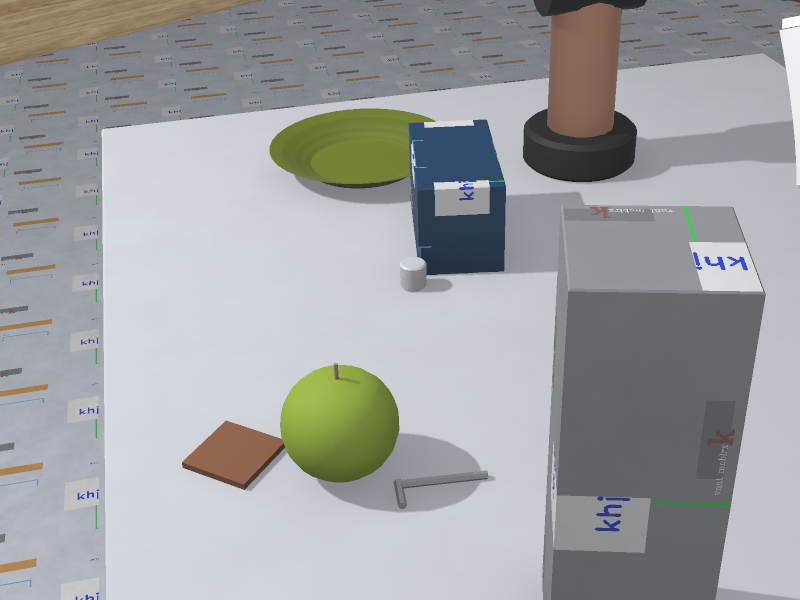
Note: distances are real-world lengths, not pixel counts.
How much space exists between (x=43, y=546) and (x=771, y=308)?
4.607 ft

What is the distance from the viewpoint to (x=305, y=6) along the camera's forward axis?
4.321 meters

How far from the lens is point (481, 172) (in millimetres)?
836

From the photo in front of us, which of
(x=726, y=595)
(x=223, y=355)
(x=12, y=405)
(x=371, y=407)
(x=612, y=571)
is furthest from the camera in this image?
(x=12, y=405)

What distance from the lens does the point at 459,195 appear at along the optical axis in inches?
32.22

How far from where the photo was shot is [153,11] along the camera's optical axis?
162.59 inches

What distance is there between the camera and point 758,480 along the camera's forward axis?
644 mm

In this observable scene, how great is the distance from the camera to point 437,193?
81.7 centimetres

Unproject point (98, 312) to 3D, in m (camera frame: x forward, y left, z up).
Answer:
(2.458, 0.663, -0.027)

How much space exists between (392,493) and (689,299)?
282 millimetres

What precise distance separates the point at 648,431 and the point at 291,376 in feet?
1.141

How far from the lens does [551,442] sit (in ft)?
1.685

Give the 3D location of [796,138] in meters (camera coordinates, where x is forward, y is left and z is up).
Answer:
(0.566, -0.201, 0.082)

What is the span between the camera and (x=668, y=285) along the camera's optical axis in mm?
412

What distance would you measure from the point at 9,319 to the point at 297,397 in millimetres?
1980

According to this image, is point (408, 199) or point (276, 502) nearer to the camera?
point (276, 502)

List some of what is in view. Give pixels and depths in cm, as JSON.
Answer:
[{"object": "hex key", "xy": [433, 481], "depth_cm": 64.7}]

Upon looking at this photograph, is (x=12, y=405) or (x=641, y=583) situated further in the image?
(x=12, y=405)
